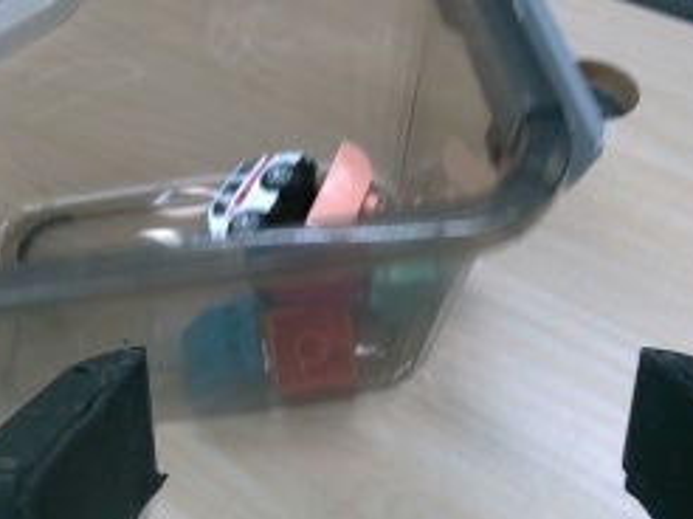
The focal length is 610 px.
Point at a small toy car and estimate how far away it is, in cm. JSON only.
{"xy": [266, 196], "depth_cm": 25.0}
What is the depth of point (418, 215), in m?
0.137
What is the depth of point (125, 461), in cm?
8.6
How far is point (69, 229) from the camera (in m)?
0.301
